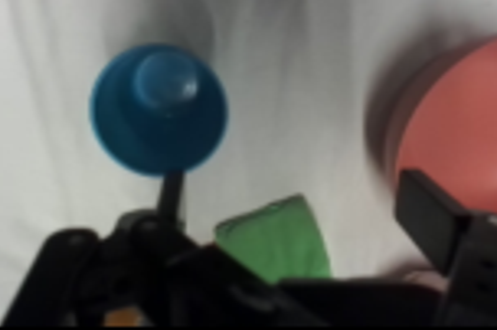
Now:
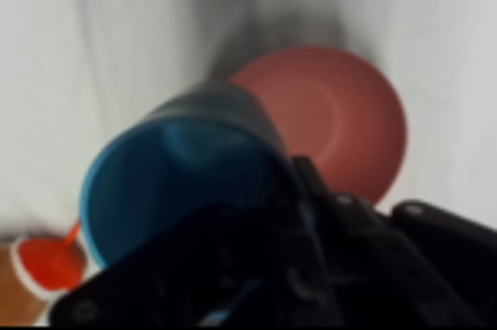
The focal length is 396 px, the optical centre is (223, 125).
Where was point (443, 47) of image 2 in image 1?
out of view
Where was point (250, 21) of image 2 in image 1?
[429, 9]
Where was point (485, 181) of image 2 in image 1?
out of view
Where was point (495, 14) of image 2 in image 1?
out of view
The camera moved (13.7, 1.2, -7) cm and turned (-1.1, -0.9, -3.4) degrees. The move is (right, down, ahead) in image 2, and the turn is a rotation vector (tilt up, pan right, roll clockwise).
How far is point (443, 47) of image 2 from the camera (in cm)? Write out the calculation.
Match in image 1: out of view, so can't triangulate
Depth ≈ 36.5 cm
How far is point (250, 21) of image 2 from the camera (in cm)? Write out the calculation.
Match in image 1: (429, 9)
Lens distortion: small
Without the rotation = (429, 9) rotated by (1.1, 0.9, 3.4) degrees = (445, 12)
Disparity in x = 445 - 250 = 195 px
Pixels from centre = 445 - 223 = 222 px
Depth = (focal length * move right - pixels from centre * move ahead) / disparity = (396 * 13.7 - 222 * (-7)) / 195 = (5425.2 - (-1554)) / 195 = 6979.2 / 195 = 35.8 cm
